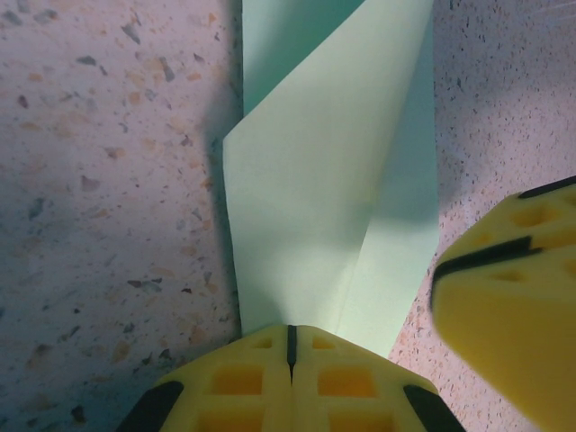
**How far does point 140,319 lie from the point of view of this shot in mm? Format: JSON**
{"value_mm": 71}

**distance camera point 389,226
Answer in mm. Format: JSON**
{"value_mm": 118}

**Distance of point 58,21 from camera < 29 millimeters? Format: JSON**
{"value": false}

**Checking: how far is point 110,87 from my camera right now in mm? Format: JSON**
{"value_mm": 65}

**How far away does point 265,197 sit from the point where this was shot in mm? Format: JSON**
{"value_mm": 84}

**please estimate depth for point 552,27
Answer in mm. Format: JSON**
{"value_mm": 232}

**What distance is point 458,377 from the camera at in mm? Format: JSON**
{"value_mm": 175}

